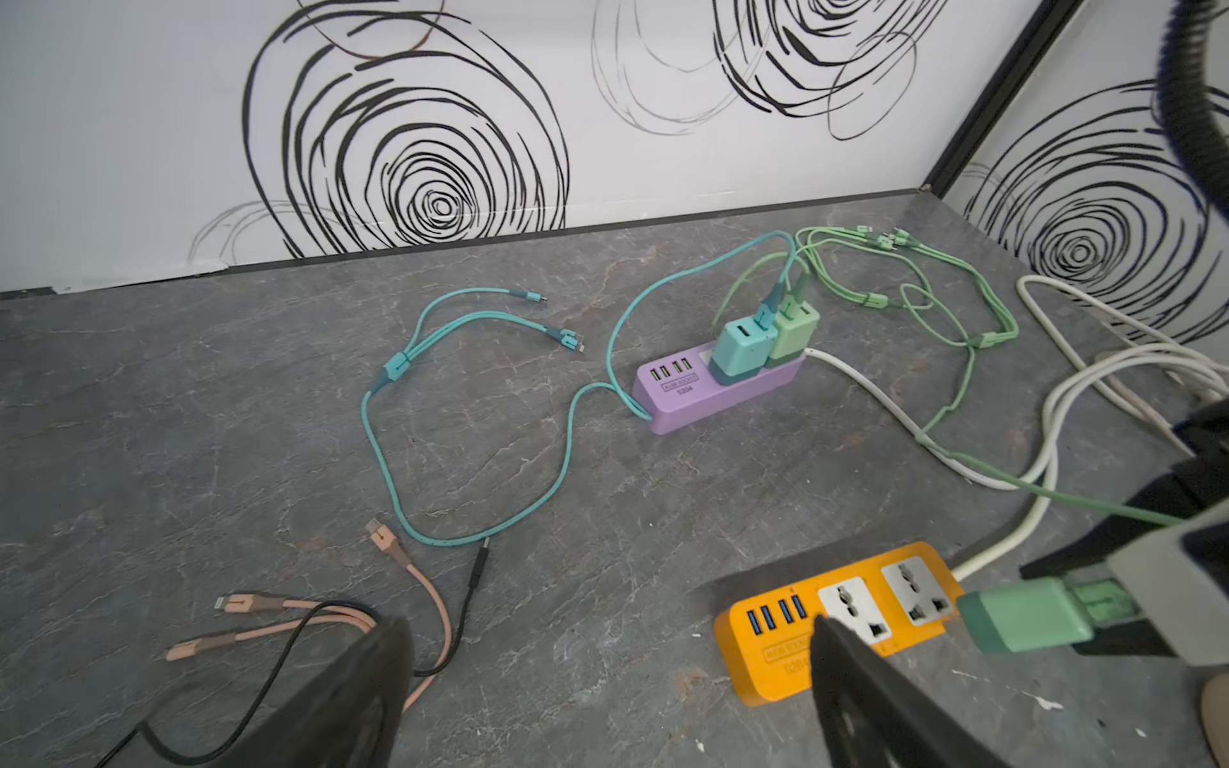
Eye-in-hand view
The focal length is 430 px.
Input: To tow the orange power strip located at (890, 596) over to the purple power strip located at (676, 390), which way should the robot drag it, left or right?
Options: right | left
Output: left
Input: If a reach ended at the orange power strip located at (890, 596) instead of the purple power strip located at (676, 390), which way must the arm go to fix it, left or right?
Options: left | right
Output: left
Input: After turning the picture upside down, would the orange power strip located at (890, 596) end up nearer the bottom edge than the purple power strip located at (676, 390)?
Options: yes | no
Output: no
